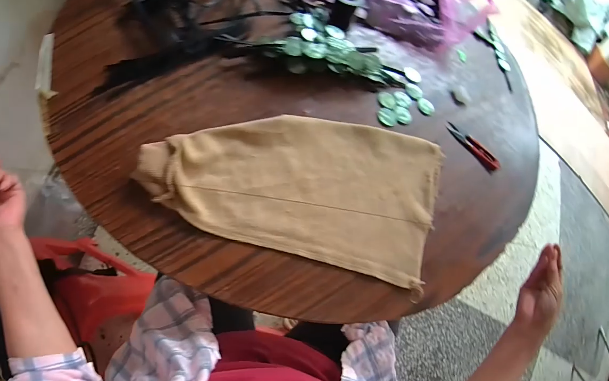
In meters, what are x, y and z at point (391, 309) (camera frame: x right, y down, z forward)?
(0.104, 0.129, 0.347)

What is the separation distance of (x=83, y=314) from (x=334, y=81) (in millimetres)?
604

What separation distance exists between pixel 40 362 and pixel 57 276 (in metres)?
0.324

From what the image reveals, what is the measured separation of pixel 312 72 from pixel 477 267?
32.7 cm

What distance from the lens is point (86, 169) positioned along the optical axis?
1.024ft

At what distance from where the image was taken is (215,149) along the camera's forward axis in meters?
0.345

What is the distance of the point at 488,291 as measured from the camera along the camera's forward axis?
1179 millimetres

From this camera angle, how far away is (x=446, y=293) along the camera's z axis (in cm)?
36.6

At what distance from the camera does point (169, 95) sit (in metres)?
0.366

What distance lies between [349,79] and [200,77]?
0.628 ft

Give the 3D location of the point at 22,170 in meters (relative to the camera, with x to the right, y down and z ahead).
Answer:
(-0.829, -0.093, 0.712)

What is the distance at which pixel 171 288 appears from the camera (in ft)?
1.371

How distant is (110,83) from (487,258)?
550 millimetres

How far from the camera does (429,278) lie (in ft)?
1.188

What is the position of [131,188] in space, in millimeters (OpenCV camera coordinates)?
(-186, -5, 321)

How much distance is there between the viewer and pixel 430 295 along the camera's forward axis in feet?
1.178

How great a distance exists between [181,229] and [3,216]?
20.7 centimetres

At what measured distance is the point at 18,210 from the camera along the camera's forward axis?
0.849ft
